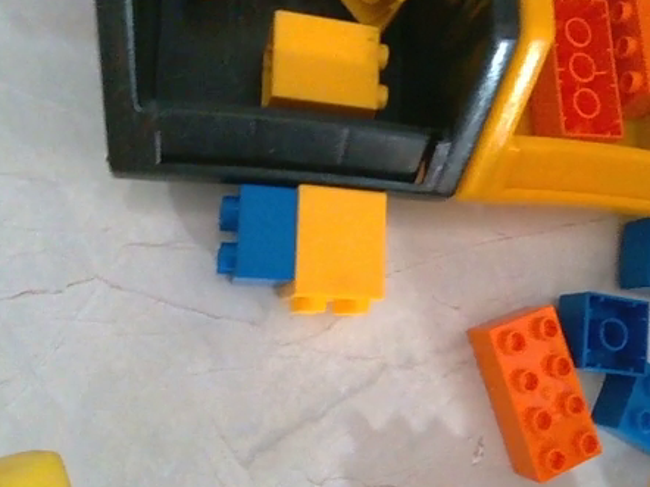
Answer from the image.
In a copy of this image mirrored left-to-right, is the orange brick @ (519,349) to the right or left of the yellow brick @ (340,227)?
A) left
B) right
A)
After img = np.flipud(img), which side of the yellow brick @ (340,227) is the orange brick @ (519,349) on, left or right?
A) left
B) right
B)
